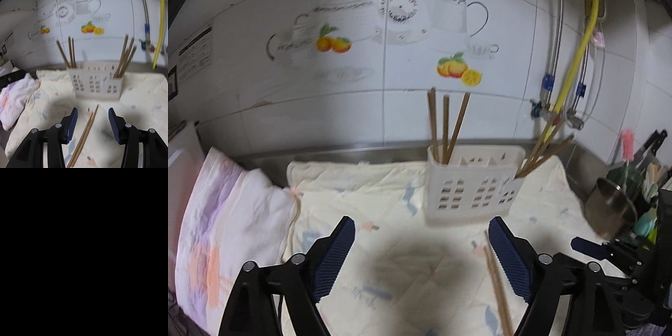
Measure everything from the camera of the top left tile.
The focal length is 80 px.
What margin of depth does the cloth @ (140, 94) have over the spot at (142, 115) (centimetres)? 8.5
The holder @ (96, 84) — depth (centimetres)? 28.8
Estimate how far from the lens the spot at (84, 65) is. Measure in centimetres. 32.4
